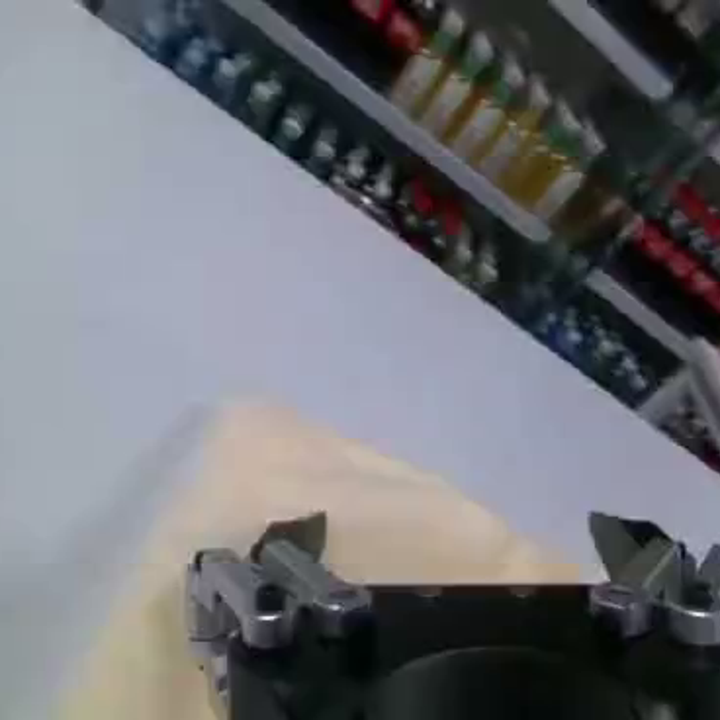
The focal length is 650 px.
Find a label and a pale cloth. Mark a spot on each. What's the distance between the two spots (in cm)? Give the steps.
Label: at (411, 87), depth ≈ 122.3 cm
Pale cloth: at (411, 533), depth ≈ 32.7 cm
Gap across the image ≈ 61.8 cm
Depth gap = 122.3 - 32.7 = 89.6 cm
Distance = √(gap across the image² + depth gap²) = √(61.8² + 89.6²) = 108.8 cm
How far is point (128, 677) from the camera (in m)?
0.198
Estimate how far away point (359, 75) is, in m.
1.191
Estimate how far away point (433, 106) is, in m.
1.244
